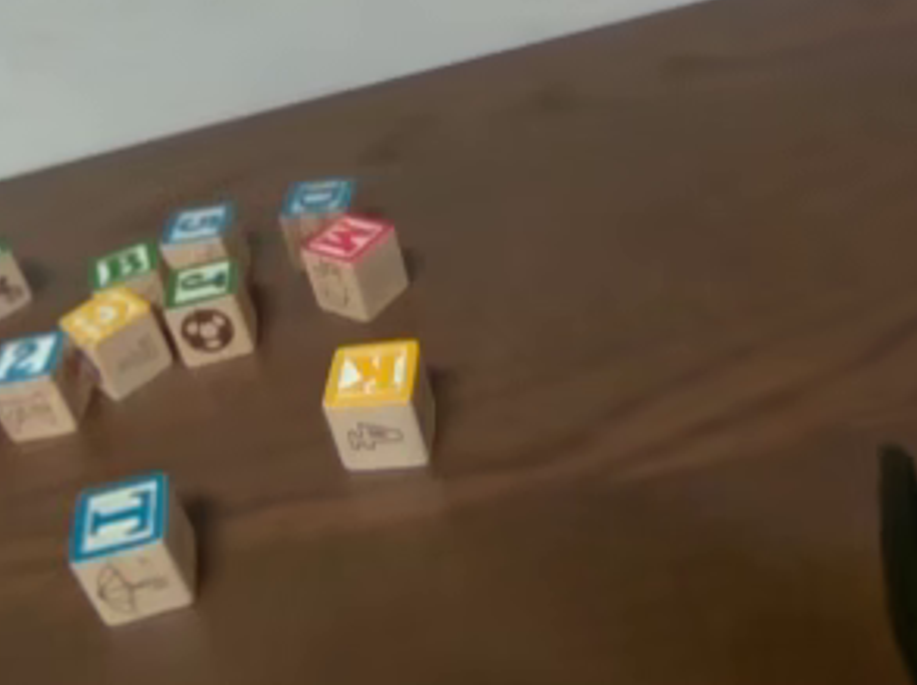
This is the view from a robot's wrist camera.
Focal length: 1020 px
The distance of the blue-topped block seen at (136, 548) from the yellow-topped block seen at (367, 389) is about 3.5 inches.
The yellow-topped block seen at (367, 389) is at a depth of 13.1 inches.
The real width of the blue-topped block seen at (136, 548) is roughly 1.4 inches.
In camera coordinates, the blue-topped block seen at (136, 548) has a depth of 11.8 inches.
